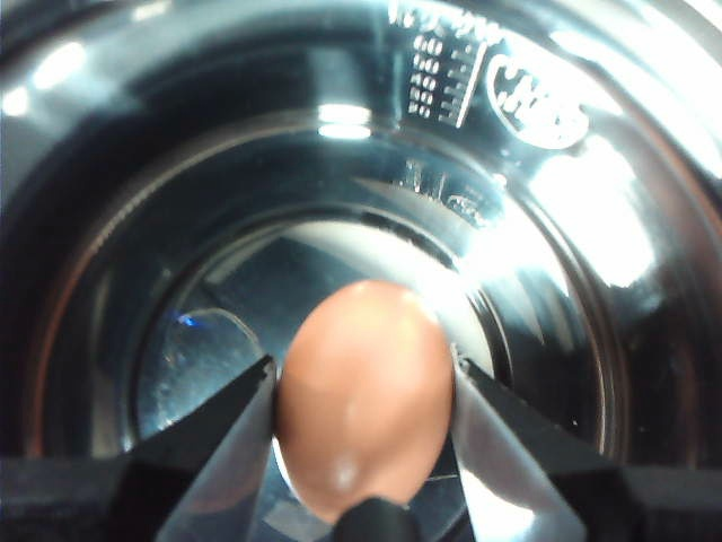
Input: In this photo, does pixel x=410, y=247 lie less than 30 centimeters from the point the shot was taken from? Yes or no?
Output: Yes
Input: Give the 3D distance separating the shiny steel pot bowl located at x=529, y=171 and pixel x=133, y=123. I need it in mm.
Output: 104 millimeters
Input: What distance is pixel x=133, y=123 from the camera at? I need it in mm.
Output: 130 millimeters
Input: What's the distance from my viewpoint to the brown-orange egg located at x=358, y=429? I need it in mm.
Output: 104 millimeters
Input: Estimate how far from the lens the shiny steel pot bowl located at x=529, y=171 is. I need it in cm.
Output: 13.8 centimeters
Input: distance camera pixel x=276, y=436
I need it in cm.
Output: 11.9 centimeters
